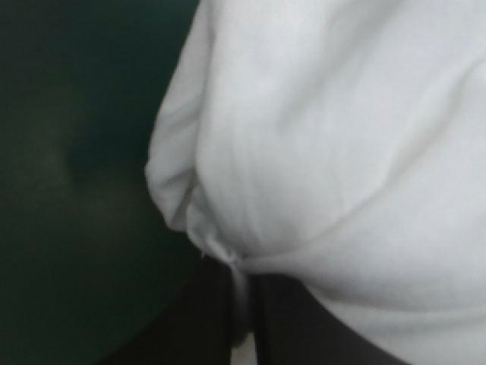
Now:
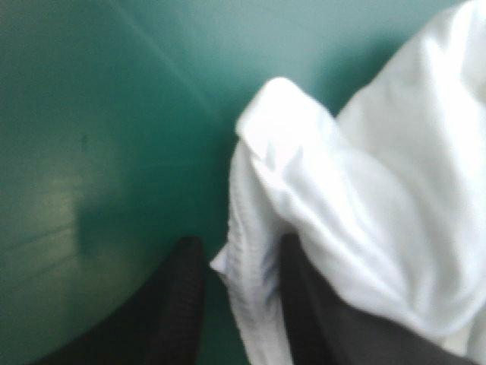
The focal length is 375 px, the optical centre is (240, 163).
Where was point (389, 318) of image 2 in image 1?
on the gripper
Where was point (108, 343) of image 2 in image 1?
on the gripper
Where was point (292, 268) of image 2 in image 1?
on the gripper
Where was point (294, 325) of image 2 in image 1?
on the gripper
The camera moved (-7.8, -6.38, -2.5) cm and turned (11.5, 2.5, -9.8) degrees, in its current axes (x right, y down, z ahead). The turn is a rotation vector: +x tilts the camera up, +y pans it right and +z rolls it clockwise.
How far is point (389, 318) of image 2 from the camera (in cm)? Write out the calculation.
In image 1: it moves with the camera, so can't triangulate
Estimated depth ≈ 7.3 cm
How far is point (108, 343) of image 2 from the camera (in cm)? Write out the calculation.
In image 1: it moves with the camera, so can't triangulate
Estimated depth ≈ 6.5 cm
